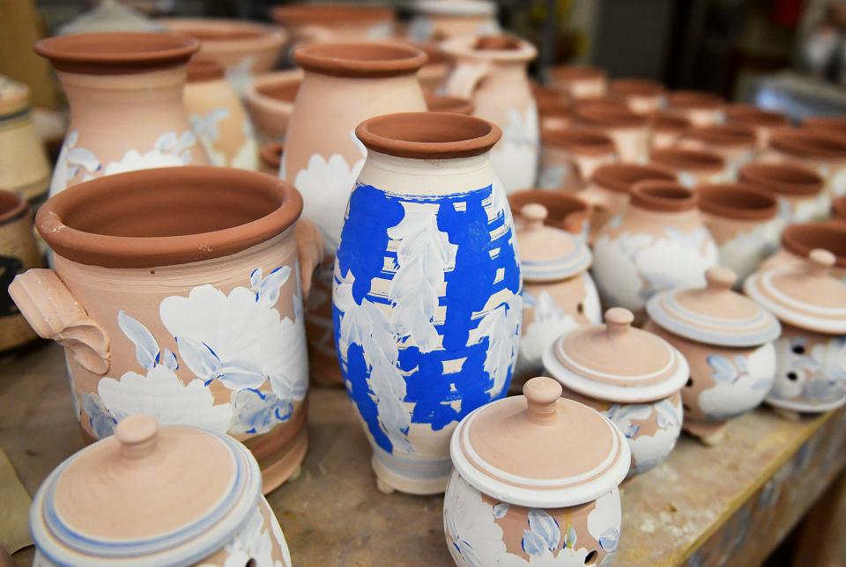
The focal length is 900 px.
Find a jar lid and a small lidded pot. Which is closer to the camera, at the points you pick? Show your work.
Jar lid: pixel (534, 452), depth ≈ 56.4 cm
Small lidded pot: pixel (717, 349), depth ≈ 71.6 cm
Depths: 56.4 < 71.6
Answer: jar lid
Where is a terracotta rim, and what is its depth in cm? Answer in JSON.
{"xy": [167, 216], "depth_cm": 68.3}
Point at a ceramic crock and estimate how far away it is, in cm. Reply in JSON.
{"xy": [425, 290], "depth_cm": 59.4}
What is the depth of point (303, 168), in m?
0.718
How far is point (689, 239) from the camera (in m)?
0.824
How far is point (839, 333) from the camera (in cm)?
74.8
